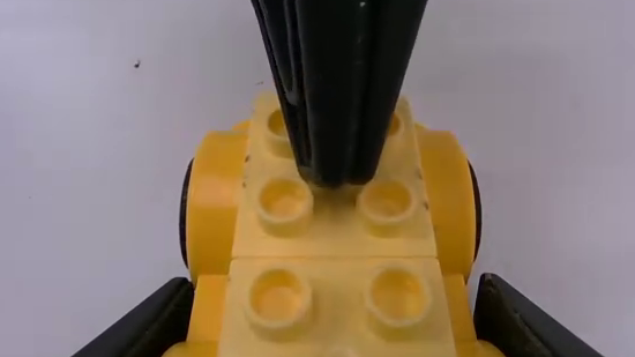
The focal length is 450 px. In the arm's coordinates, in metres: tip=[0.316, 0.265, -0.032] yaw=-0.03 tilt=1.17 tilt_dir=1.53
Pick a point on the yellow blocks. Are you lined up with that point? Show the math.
Yellow blocks: at (334, 222)
Going straight down, the gripper lands at: (333, 301)
Error right in the image ≈ 0.000 m
Error up in the image ≈ 0.000 m
Image right, in the arm's axes = (cos(yaw), sin(yaw)) = (cos(-0.03), sin(-0.03)) = (1.000, -0.030)
Image up, in the arm's axes = (-sin(yaw), cos(yaw)) = (0.030, 1.000)
Move = error right × image right + error up × image up = 0.000 × (1.000, -0.030) + 0.000 × (0.030, 1.000) = (0.000, 0.000) m
Target = tip + move = (0.316, 0.265) + (0.000, 0.000) = (0.316, 0.265) m
Length of the move = √(0.000² + 0.000²) = 0.000 m
Lined up (within 0.02 m)? 0.000 < 0.02, so yes
